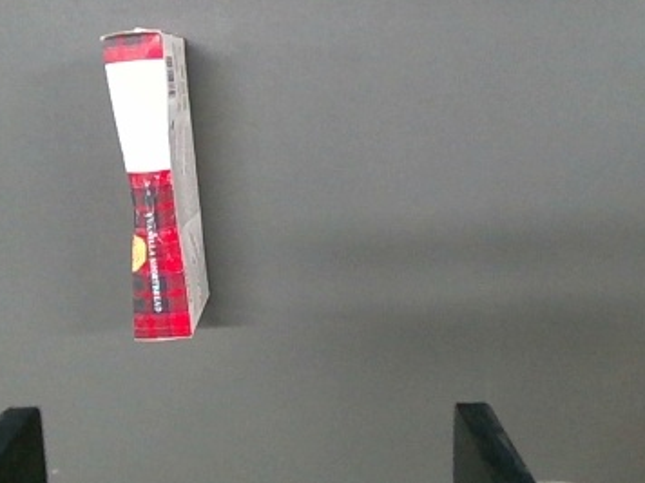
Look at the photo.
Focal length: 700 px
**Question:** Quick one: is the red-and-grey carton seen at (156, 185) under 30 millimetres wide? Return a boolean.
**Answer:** False

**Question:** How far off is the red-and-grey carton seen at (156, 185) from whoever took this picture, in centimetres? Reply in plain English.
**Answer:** The range from the camera to the red-and-grey carton seen at (156, 185) is 48.9 centimetres.

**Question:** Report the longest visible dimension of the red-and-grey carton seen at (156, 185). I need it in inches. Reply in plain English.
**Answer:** The span of the red-and-grey carton seen at (156, 185) along its longest direction is 8.6 inches.

